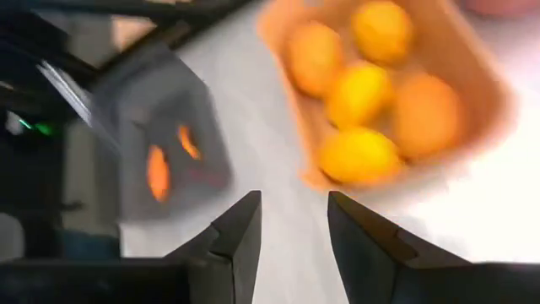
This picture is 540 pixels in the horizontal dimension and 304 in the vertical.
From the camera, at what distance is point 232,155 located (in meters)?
0.336

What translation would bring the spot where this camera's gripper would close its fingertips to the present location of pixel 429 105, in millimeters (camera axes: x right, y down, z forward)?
(113, -55, 100)

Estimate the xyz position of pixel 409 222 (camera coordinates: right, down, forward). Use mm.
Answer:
(123, 61, 238)

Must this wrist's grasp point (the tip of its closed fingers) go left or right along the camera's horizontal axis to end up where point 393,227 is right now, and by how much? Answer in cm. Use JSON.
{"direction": "right", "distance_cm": 2.3}

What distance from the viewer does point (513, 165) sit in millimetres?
217

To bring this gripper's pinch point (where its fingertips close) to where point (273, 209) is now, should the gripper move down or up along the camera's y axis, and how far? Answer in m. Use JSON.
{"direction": "down", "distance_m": 0.043}

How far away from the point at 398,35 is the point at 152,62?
0.285 metres

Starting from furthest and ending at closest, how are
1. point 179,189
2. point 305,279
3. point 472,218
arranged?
1. point 179,189
2. point 305,279
3. point 472,218

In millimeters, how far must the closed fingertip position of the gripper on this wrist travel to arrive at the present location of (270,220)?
193

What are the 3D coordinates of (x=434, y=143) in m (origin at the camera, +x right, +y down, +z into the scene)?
(0.124, -0.008, 0.203)

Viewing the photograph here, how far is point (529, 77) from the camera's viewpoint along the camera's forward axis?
0.227 metres

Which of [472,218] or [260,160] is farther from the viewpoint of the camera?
[260,160]

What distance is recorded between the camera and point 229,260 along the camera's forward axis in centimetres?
5.7

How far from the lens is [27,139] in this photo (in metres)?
0.520

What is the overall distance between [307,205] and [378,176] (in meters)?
0.085

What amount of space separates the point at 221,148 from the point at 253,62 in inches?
4.79

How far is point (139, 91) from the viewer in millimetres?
382

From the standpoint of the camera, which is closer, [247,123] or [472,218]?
[472,218]

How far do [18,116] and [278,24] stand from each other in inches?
20.92

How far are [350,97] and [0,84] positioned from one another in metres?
0.576

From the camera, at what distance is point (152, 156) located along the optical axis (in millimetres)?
364

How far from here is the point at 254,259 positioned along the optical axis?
85 millimetres

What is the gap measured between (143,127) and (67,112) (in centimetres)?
22.2

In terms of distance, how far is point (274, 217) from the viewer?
29.3 centimetres

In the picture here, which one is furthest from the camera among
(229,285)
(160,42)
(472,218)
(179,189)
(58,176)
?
(58,176)

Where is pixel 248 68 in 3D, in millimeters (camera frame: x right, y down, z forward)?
(-29, -112, 361)

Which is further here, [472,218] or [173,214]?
[173,214]
